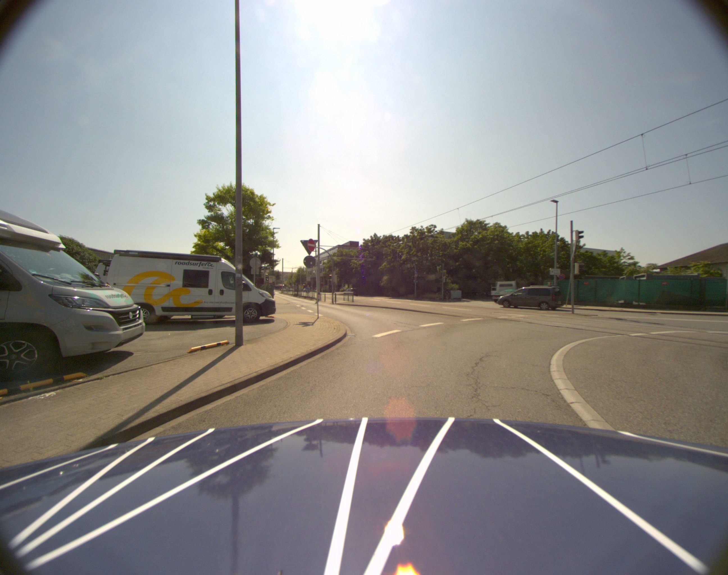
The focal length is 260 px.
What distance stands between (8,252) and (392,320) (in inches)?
480

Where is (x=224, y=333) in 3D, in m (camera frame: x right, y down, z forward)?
(-4.56, 1.40, 8.25)

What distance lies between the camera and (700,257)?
33412 mm

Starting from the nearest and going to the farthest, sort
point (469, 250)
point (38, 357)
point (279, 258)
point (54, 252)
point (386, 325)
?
point (38, 357) → point (54, 252) → point (386, 325) → point (279, 258) → point (469, 250)

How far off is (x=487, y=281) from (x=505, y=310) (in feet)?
65.5

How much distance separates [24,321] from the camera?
11.7 ft

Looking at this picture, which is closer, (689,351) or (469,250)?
(689,351)

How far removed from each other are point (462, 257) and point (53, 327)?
1576 inches

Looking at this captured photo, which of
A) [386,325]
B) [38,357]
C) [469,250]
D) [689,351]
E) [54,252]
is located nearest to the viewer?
[38,357]

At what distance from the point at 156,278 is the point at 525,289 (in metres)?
45.6

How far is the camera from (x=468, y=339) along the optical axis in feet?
28.2

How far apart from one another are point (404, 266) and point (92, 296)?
3779 centimetres

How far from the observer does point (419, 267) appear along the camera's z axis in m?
39.6

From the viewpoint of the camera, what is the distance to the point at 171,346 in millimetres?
6401

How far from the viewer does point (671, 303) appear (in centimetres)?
1806

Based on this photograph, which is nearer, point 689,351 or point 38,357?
point 38,357

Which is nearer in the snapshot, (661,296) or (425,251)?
(661,296)

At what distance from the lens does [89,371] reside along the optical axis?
4521mm

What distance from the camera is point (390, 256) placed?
1778 inches

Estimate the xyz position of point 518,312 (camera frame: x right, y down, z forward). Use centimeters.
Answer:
(1034, 149, 1727)

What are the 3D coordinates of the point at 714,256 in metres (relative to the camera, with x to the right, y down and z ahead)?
(41.99, -4.07, 30.74)

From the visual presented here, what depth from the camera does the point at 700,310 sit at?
17181 mm

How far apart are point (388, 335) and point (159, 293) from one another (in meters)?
8.19
